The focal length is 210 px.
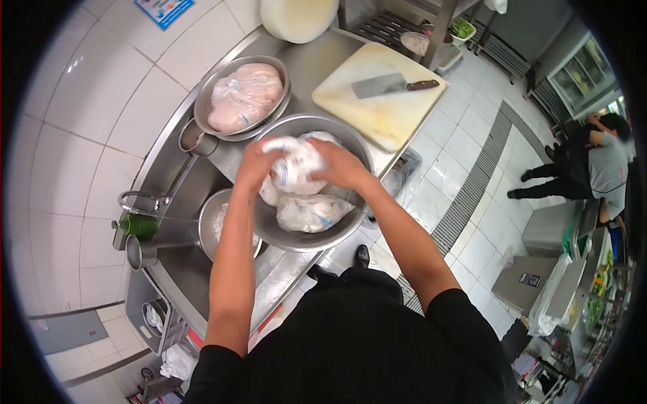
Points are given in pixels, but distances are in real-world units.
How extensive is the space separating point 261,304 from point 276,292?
7.2cm

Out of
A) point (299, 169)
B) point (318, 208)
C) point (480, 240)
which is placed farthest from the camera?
point (480, 240)

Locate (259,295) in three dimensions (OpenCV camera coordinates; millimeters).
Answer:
(-209, 278, 605)

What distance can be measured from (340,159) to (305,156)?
0.076 m

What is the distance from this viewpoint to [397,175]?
112.7cm

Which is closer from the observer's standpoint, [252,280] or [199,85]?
[252,280]

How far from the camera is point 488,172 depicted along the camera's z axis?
135.2cm

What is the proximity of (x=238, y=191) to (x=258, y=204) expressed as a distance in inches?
9.26

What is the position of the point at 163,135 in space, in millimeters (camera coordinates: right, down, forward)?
(-592, -269, 556)

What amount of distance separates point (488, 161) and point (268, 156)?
1856 mm

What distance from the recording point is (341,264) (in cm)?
141.1

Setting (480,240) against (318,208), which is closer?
(318,208)

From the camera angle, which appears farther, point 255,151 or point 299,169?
point 299,169

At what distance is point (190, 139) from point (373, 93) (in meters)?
0.714

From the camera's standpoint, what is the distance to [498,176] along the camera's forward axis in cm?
129.1

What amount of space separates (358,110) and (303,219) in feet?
1.202

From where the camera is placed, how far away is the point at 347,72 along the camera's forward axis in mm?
609

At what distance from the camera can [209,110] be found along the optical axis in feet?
1.922

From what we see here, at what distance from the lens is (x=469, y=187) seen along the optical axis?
134.5 centimetres

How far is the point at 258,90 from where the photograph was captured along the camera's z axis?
52.0 cm

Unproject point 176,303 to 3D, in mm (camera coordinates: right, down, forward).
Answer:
(-643, 410, 658)

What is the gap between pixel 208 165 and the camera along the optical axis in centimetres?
81.5

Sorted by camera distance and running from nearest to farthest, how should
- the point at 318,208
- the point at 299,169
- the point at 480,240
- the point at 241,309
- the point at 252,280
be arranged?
the point at 241,309 → the point at 252,280 → the point at 299,169 → the point at 318,208 → the point at 480,240
